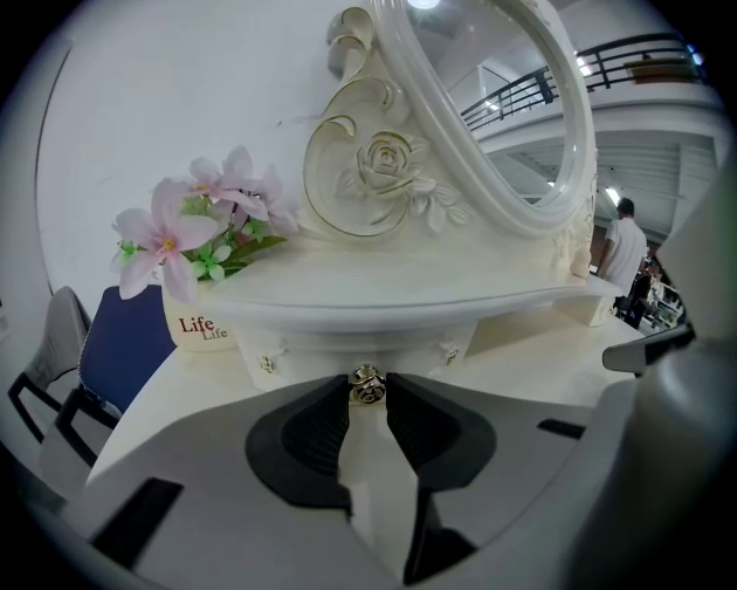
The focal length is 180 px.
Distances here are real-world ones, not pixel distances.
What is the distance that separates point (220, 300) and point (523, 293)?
0.630 feet

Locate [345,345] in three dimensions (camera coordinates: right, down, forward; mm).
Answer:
(-14, 32, 107)

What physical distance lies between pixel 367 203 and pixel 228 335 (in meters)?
0.20

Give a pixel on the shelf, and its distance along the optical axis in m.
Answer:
[403,302], 0.081 m

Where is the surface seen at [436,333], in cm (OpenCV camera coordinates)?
(4.3, 2.4, 10.7)

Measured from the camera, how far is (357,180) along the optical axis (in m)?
0.16

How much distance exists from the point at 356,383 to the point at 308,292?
0.207ft

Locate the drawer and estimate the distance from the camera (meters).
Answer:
[331, 347], 0.109 meters

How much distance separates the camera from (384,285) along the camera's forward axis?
101 millimetres

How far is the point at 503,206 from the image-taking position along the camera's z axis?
7.42 inches

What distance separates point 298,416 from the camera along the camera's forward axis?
0.06 m

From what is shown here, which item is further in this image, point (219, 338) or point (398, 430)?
point (219, 338)

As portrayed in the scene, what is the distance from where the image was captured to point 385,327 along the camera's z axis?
7.8 cm

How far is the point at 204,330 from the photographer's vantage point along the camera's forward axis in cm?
13.4

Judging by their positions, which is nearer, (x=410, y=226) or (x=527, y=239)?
(x=410, y=226)

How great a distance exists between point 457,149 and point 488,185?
0.06 m

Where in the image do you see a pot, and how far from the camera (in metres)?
(202, 330), 0.133 metres

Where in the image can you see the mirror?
(495, 100)

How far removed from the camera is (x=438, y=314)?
8.3cm

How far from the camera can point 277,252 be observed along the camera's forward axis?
166 mm

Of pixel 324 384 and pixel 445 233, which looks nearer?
pixel 324 384
